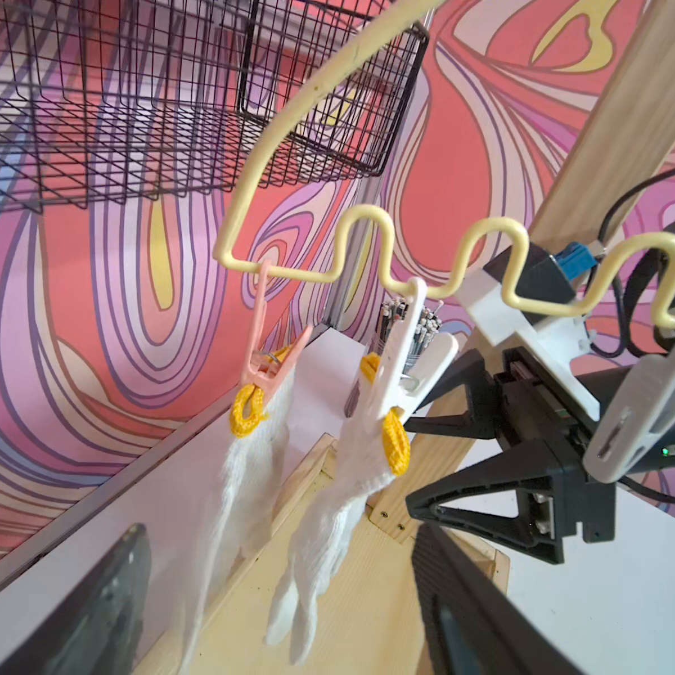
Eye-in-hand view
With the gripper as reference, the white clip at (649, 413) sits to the right.
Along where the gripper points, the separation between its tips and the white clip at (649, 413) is 3.3 in.
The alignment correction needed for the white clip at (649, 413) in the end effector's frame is 7.0 in right and 1.1 in down.
